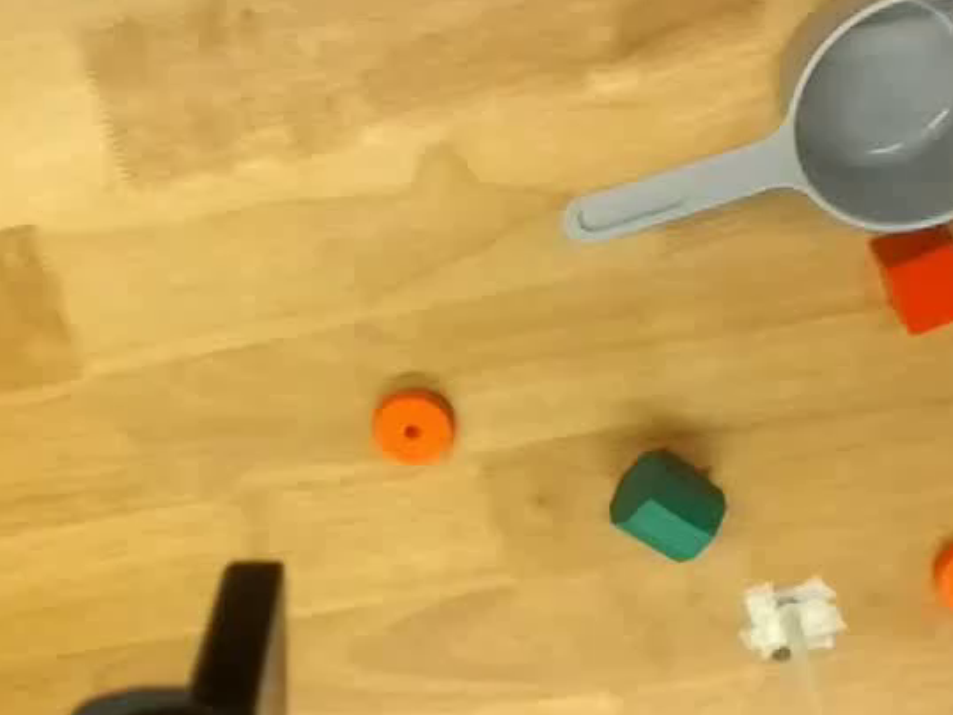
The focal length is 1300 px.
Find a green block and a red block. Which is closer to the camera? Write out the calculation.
Green block: at (670, 507), depth ≈ 57.0 cm
Red block: at (922, 262), depth ≈ 51.0 cm
Comparison: 51.0 < 57.0
Closer to the camera: red block
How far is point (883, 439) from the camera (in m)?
0.588
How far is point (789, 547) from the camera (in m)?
0.620
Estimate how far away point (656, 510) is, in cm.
57.0
